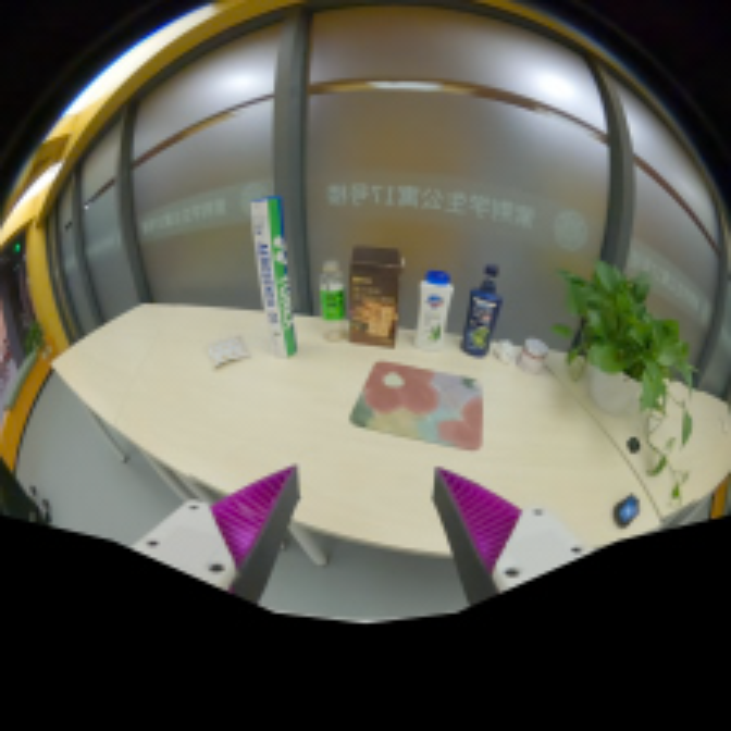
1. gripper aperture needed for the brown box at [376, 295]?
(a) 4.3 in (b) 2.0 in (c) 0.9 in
a
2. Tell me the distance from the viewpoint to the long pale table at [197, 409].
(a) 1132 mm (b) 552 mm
b
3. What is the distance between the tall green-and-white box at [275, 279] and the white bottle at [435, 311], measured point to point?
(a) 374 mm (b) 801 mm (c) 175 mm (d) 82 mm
a
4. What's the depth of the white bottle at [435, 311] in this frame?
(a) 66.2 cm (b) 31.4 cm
a
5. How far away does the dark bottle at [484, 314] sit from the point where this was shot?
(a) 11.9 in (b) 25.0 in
b
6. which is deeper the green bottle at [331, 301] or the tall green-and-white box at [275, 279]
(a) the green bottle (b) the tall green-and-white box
a
